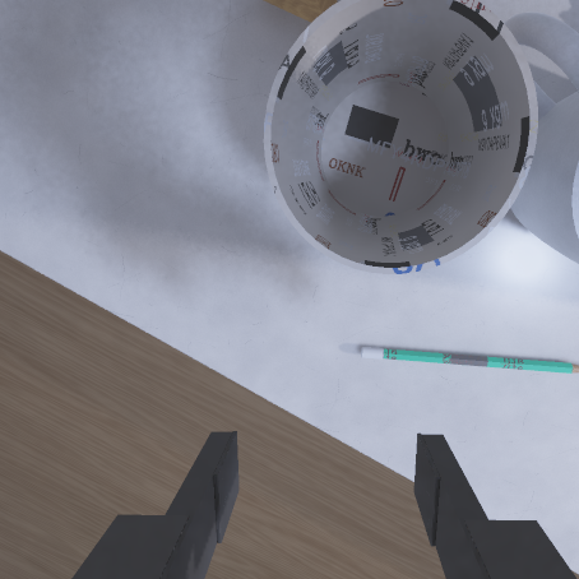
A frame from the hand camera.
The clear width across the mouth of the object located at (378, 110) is 0.078 m.
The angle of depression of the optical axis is 70 degrees.
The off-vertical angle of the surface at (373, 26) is 1 degree.
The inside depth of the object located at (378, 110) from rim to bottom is 0.102 m.
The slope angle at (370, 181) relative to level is 0 degrees.
